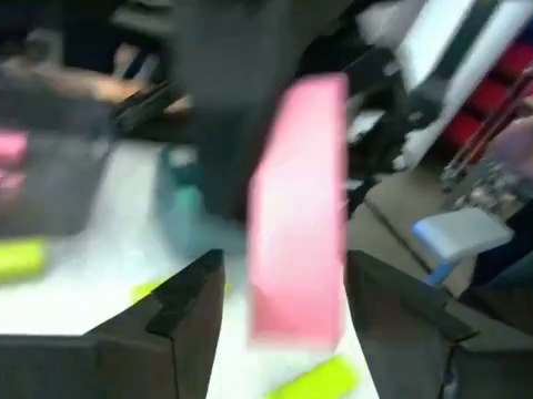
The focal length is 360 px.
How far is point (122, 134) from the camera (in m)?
0.42
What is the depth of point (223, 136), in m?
0.11
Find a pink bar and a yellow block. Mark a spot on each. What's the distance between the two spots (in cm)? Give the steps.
Pink bar: pixel (298, 194), depth ≈ 10.4 cm
Yellow block: pixel (330, 381), depth ≈ 26.4 cm
Offset in the image plane ≈ 14.3 cm
Depth offset = 26.4 − 10.4 = 16.0 cm
Distance = √(offset in the image plane² + depth offset²) = √(14.3² + 16.0²) = 21.5 cm
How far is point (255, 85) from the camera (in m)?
0.10
